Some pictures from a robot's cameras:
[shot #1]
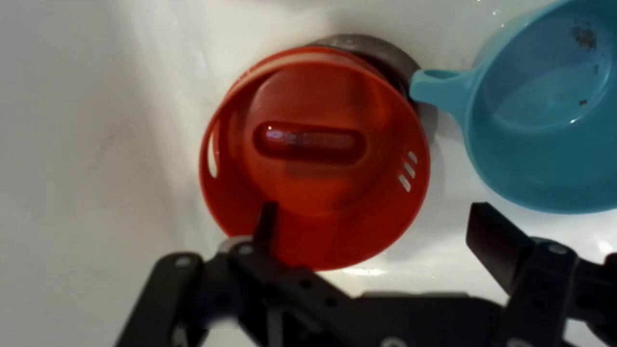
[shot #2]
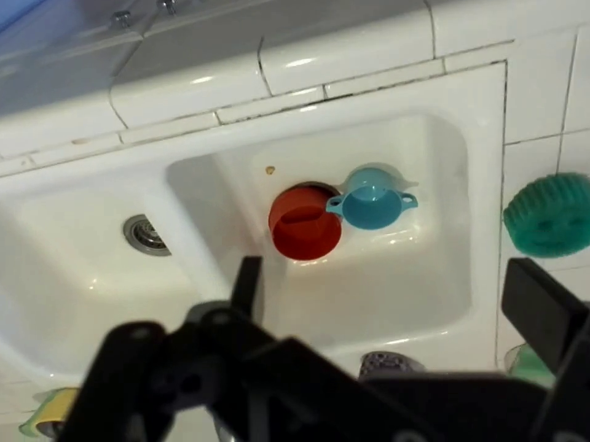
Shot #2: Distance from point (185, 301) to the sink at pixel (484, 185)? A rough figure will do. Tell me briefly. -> Close to 64 centimetres.
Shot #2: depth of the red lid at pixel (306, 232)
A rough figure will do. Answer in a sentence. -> It's 82 centimetres away.
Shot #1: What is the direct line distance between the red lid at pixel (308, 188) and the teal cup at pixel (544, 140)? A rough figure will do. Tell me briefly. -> Straight line: 14 centimetres.
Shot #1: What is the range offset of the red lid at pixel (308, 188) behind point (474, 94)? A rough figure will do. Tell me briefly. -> Around 10 centimetres, I think.
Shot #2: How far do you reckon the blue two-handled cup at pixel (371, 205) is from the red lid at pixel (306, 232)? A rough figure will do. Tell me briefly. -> roughly 13 centimetres
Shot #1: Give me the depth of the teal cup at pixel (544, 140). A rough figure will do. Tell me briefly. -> Somewhere near 19 centimetres.
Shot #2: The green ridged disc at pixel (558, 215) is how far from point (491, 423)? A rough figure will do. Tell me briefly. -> 46 centimetres or so.
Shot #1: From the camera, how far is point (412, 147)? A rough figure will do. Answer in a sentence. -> It's about 20 centimetres away.
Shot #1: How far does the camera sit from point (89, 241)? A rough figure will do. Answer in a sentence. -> Point (89, 241) sits about 19 centimetres away.
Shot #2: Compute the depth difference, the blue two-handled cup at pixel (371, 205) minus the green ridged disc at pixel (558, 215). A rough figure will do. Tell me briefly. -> 28 centimetres.
